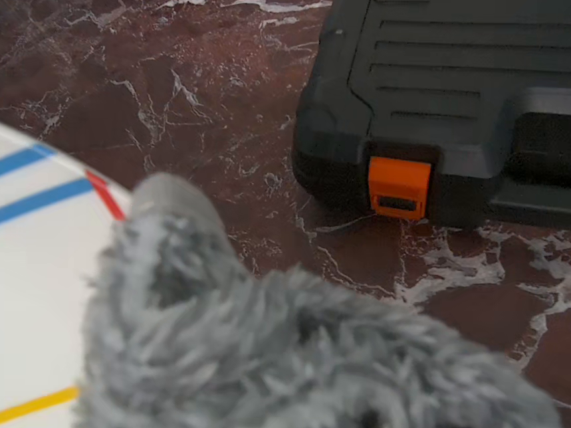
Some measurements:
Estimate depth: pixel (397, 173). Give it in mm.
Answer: 272
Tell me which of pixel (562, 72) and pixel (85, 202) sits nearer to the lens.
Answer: pixel (85, 202)
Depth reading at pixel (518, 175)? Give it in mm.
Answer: 274
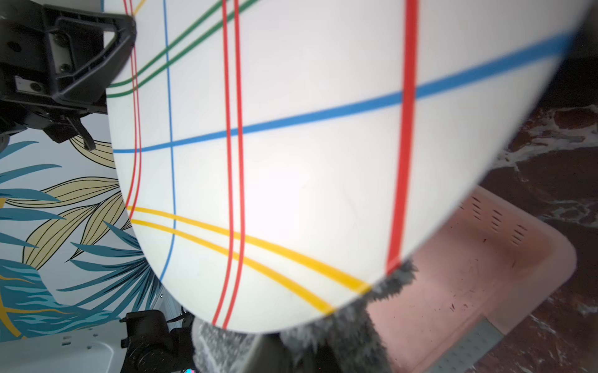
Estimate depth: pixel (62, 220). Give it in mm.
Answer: 480
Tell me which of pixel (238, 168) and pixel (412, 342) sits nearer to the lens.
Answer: pixel (238, 168)
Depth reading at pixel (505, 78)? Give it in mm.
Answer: 42
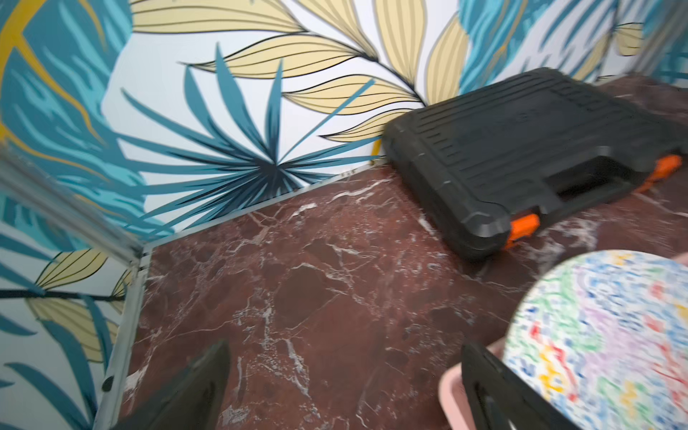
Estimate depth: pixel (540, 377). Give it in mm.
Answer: 202
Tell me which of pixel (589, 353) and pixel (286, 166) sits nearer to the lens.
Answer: pixel (589, 353)
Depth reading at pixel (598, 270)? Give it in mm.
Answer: 215
